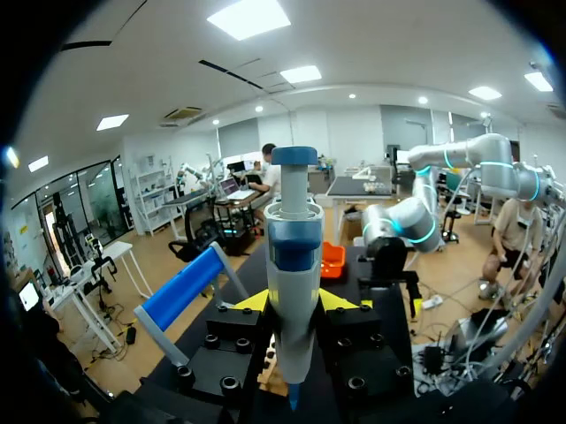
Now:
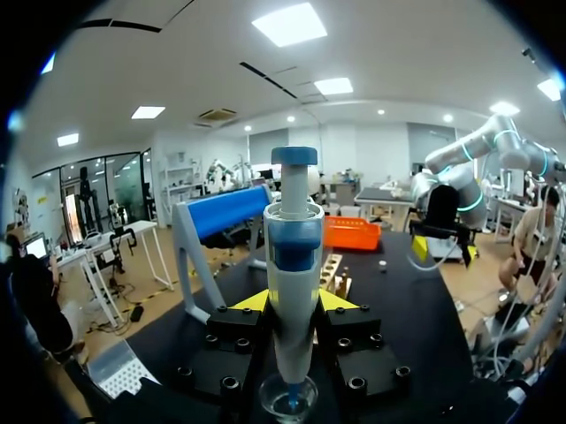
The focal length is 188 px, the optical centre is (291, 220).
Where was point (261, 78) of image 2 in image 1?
[223, 73]
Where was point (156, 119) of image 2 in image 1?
[122, 126]
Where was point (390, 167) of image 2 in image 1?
[363, 151]
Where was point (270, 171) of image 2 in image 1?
[241, 163]
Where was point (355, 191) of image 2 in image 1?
[328, 178]
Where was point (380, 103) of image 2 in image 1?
[351, 88]
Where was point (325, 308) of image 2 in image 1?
on the gripper
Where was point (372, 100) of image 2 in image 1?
[343, 85]
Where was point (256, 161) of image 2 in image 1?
[228, 153]
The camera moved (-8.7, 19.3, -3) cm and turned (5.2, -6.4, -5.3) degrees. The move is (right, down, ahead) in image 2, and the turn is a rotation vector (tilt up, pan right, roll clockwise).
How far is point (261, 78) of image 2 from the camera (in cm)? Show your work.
Same point in image 1: (223, 73)
Lens distortion: too large to triangulate
Estimated depth ≈ 231.4 cm
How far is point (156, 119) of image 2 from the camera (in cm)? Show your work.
Same point in image 1: (122, 126)
Lens distortion: too large to triangulate
Estimated depth ≈ 289.4 cm
